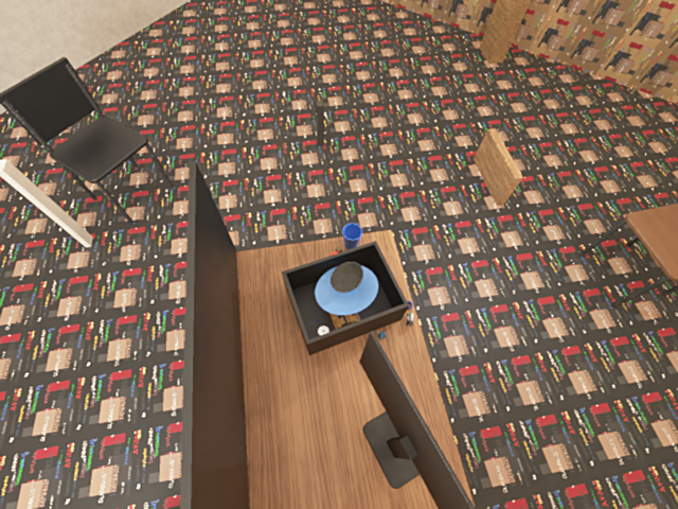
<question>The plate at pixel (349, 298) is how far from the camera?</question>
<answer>1.33m</answer>
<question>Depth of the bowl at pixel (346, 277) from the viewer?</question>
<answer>1.39m</answer>
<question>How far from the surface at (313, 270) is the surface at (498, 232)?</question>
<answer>1.66m</answer>
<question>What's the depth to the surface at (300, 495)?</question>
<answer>1.15m</answer>
